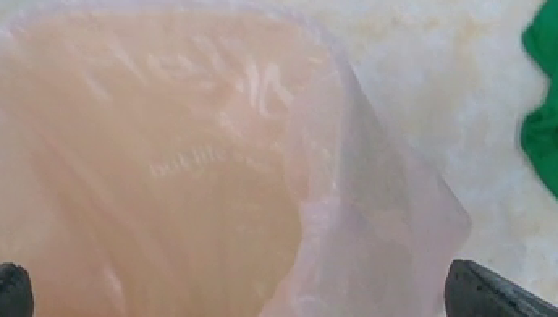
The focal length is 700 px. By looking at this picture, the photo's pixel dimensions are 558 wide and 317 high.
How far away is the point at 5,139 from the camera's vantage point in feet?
1.192

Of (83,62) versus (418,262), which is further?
(83,62)

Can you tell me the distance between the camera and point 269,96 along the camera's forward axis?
0.350 metres

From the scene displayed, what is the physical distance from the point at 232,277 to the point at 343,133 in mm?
245

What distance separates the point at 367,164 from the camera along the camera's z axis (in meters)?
0.294

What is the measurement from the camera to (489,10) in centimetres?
57.9

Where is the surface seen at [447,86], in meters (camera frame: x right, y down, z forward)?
(0.134, -0.057, 0.565)

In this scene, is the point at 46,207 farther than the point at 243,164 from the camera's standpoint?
No

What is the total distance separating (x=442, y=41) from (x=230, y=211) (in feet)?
0.780

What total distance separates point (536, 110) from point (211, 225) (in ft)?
0.802

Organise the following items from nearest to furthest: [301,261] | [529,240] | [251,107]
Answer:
1. [301,261]
2. [251,107]
3. [529,240]

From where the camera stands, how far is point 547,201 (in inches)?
19.94

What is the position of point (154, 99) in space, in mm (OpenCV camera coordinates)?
(-73, -34, 409)

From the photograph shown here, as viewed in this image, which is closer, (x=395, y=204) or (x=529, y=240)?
(x=395, y=204)

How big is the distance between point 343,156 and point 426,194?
10.4 centimetres

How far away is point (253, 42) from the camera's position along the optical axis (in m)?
0.332

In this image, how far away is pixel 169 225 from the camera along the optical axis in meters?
0.470

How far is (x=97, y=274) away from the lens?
1.406 feet

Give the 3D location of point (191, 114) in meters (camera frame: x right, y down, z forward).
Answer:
(-0.053, -0.027, 0.423)

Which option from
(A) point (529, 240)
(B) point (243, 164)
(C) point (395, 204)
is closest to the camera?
(C) point (395, 204)

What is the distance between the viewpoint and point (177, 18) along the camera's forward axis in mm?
338

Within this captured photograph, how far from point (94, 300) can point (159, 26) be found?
0.178 metres

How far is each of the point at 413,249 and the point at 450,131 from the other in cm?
24.0
